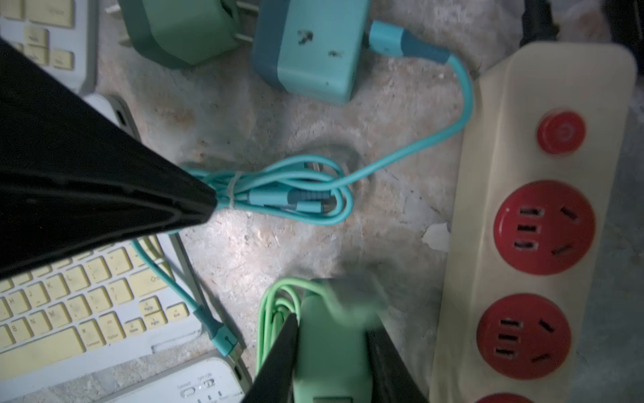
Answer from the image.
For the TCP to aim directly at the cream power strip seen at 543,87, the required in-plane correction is 83 mm right and 85 mm up.
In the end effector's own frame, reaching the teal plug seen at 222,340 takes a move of 65 mm left, 46 mm down and 24 mm forward.
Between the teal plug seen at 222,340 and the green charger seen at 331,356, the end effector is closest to the green charger.
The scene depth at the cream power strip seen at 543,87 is 87 mm.
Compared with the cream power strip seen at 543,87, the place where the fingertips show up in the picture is lower.
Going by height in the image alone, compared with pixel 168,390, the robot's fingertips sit higher.
